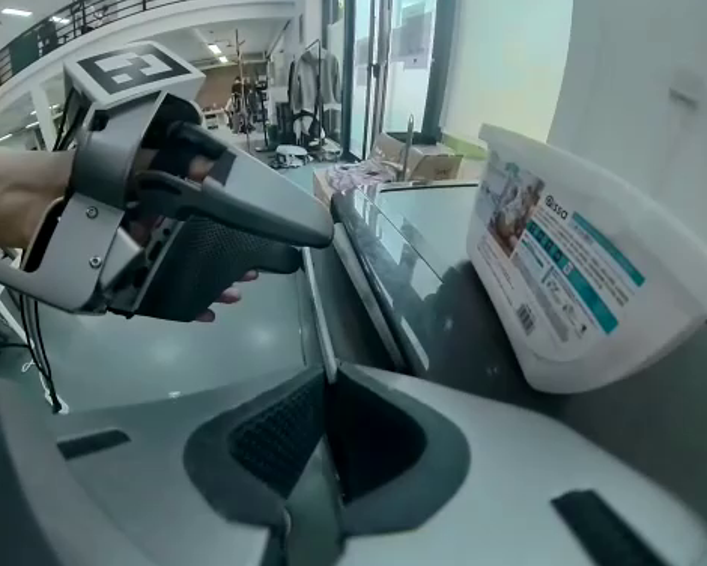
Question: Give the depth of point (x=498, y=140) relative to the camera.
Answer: 10.5 cm

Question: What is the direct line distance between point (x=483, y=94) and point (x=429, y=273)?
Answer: 148.2 cm

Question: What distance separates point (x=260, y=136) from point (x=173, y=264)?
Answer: 457.3 cm

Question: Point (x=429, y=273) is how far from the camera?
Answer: 16.3 cm

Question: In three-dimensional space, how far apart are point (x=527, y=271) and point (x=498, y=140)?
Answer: 7.6 cm

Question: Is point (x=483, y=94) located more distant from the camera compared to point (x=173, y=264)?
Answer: Yep

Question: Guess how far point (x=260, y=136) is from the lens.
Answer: 346.0 cm

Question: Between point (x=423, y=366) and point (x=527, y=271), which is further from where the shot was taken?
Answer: Point (x=423, y=366)

